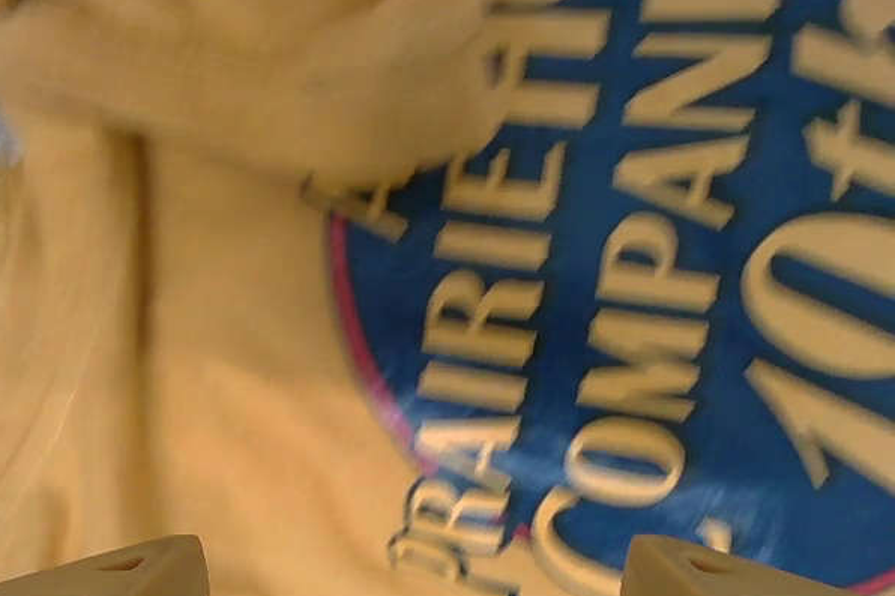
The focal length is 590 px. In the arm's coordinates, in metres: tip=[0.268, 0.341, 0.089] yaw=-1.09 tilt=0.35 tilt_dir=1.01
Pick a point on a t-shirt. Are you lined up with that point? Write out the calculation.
T-shirt: pixel (416, 398)
Where the gripper would land: (451, 468)
Gap right in the image ≈ -0.007 m
Gap up in the image ≈ 0.016 m
Image right, in the arm's axes = (cos(yaw), sin(yaw)) = (cos(-1.09), sin(-1.09)) = (0.462, -0.887)
Image up, in the arm's axes = (-sin(yaw), cos(yaw)) = (0.887, 0.462)
Move = gap right × image right + gap up × image up = -0.007 × (0.462, -0.887) + 0.016 × (0.887, 0.462) = (0.011, 0.014) m
Goal = tip + move = (0.268, 0.341) + (0.011, 0.014) = (0.279, 0.355) m
Length of the move = √(0.011² + 0.014²) = 0.018 m
Lined up (within 0.02 m)? 0.018 < 0.02, so yes
